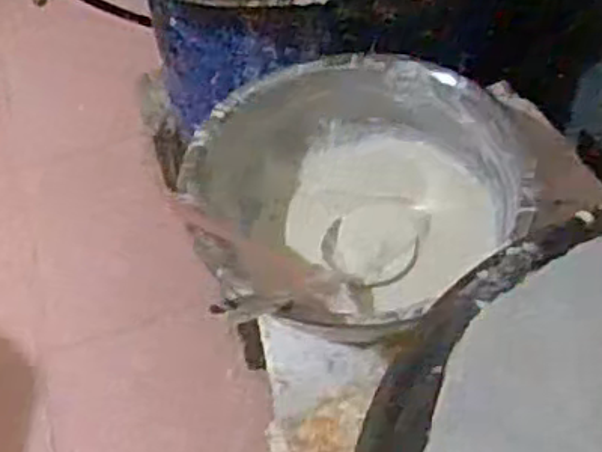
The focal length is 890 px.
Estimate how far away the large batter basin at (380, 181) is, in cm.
106.2
